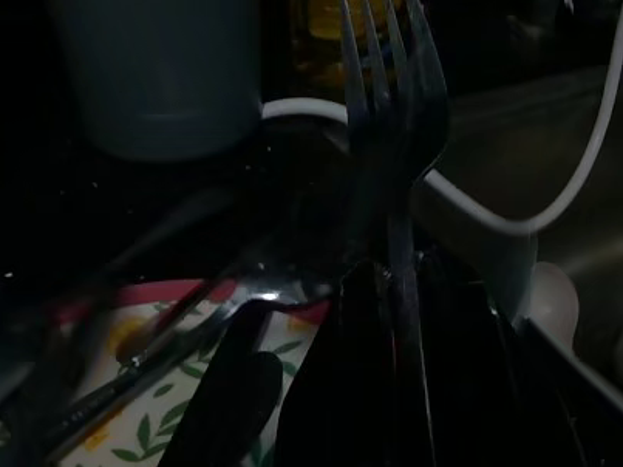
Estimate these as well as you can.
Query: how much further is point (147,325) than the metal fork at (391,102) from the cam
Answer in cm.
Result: 11.0 centimetres.
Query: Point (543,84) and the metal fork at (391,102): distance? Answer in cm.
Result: 42.1 centimetres.
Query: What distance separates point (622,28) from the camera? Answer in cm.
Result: 50.0 centimetres.
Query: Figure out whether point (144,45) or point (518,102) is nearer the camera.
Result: Point (144,45).
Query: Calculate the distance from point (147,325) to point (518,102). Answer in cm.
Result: 36.3 centimetres.
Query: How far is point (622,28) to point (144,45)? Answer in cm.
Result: 40.2 centimetres.
